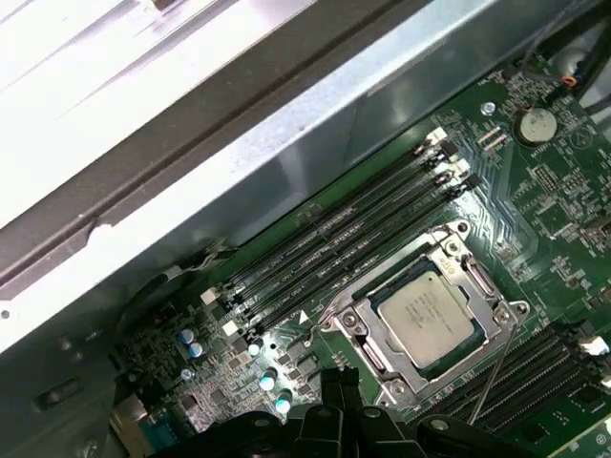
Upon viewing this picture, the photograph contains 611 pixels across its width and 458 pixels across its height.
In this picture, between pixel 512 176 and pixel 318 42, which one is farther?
pixel 512 176

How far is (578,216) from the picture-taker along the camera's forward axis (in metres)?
0.21

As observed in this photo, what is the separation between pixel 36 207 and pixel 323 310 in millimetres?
165

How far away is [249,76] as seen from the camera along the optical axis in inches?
2.65

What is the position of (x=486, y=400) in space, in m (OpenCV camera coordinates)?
(0.101, 0.090, 0.206)

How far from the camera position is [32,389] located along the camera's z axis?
5.11 inches

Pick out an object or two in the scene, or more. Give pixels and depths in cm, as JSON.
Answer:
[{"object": "cpu", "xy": [427, 313], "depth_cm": 20.4}, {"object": "thin metal rod", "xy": [483, 397], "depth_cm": 20.6}]

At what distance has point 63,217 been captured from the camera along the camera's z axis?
2.69 inches

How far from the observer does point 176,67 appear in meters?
0.24

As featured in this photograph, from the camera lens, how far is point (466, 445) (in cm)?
9.7

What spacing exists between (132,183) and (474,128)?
0.664 ft

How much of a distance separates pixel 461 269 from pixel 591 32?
0.17 metres

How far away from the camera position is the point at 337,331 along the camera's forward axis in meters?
0.21

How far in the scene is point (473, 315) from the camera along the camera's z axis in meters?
0.20

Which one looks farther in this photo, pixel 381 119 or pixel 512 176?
pixel 512 176

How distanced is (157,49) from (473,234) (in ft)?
0.75

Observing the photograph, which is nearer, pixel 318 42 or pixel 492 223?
pixel 318 42

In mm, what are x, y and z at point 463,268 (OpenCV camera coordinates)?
(87, 18, 205)
